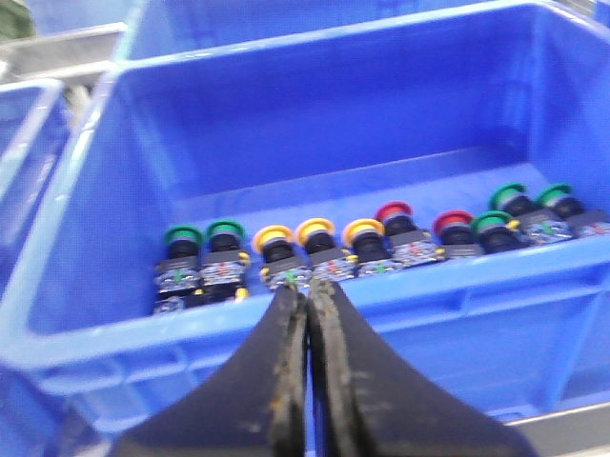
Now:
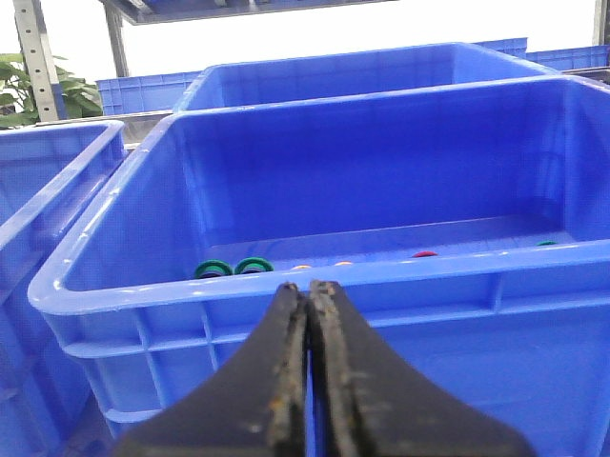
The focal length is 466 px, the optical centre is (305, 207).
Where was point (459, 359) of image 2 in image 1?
[430, 347]
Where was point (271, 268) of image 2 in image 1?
[242, 228]
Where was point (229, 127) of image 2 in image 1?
[180, 78]
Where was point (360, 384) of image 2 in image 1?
on the gripper
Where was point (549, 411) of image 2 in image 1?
[511, 374]
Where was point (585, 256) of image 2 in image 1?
[551, 261]
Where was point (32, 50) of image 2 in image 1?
out of view
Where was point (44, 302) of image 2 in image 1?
[12, 352]
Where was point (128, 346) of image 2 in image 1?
[104, 377]
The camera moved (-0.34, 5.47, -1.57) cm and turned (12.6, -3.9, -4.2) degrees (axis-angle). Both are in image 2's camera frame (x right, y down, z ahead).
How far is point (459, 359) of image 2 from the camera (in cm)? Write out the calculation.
Same point in image 1: (430, 347)
Lens distortion: small
Without the rotation = (430, 347) rotated by (-12.6, 3.9, 4.2) degrees = (463, 485)
Disparity in y = 485 - 359 = 126 px
Pixels from centre = 485 - 207 = 278 px
Depth = (focal length · move down - pixels from centre · move ahead) / disparity = (466 · 5.47 - 278 · (-1.57)) / 126 = (2549.02 - (-436.46)) / 126 = 2985.48 / 126 = 23.7 cm
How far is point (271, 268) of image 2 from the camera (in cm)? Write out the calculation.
Same point in image 1: (242, 228)
Lens distortion: small
Without the rotation = (242, 228) rotated by (-12.6, 3.9, 4.2) degrees = (267, 329)
Disparity in y = 329 - 268 = 61 px
Pixels from centre = 329 - 207 = 122 px
Depth = (focal length · move down - pixels from centre · move ahead) / disparity = (466 · 5.47 - 122 · (-1.57)) / 61 = (2549.02 - (-191.54)) / 61 = 2740.56 / 61 = 44.9 cm
